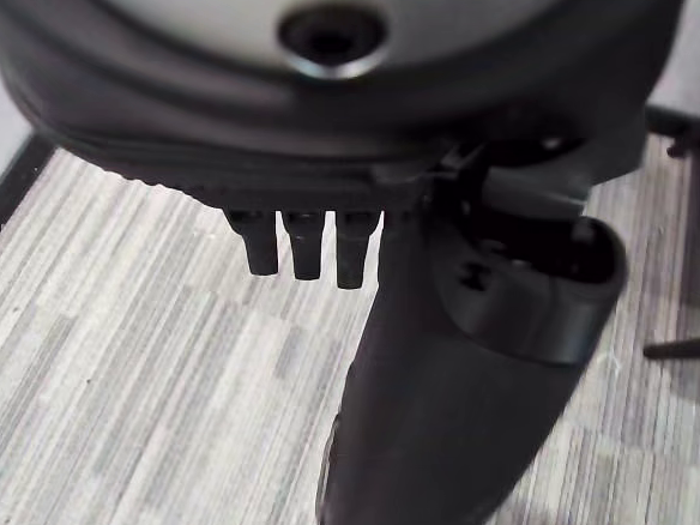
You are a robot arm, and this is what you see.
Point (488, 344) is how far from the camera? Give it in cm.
Roughly 6.7cm
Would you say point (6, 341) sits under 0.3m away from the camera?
No
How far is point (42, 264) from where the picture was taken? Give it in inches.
Roughly 26.4in
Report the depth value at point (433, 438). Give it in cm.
Roughly 8.4cm
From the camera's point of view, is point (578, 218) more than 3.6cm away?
Yes
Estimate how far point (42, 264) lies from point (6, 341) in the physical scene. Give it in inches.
Roughly 5.9in
